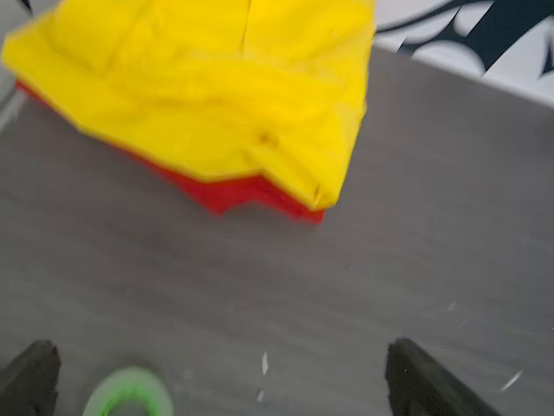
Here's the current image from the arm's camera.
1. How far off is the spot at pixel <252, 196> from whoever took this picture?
Somewhere near 27.5 cm.
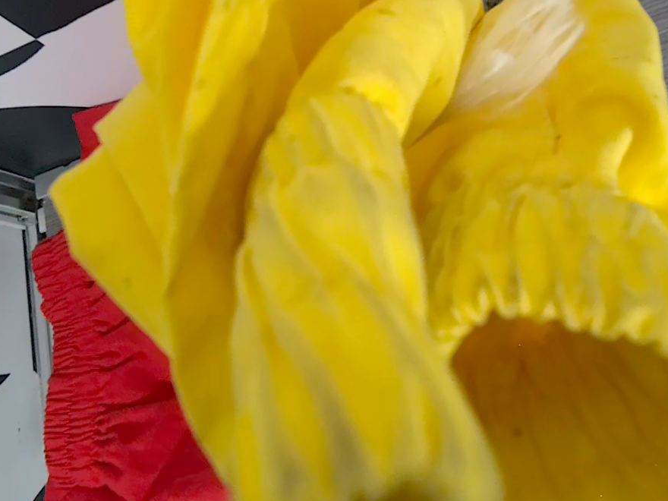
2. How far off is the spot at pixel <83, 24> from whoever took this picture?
Somewhere near 30.8 cm.
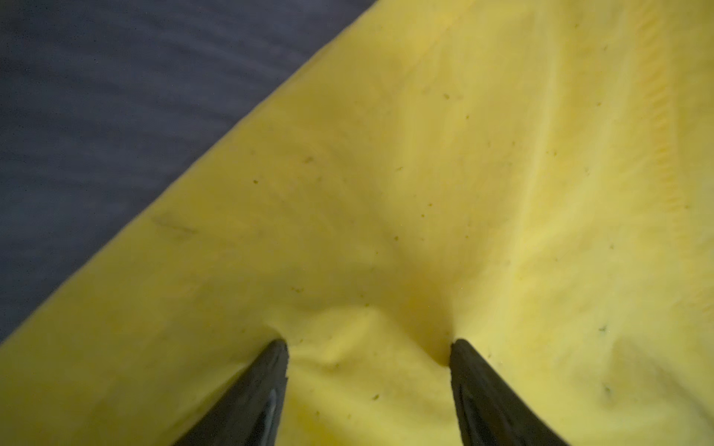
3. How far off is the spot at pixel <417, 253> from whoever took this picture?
Somewhere near 10.0 cm.
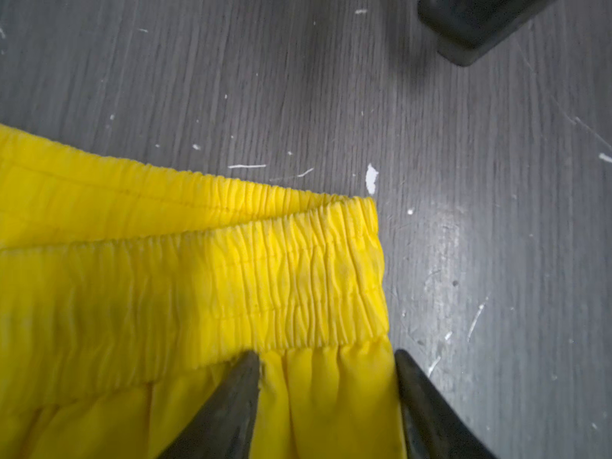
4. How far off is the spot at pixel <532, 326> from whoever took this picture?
Somewhere near 10.7 cm.
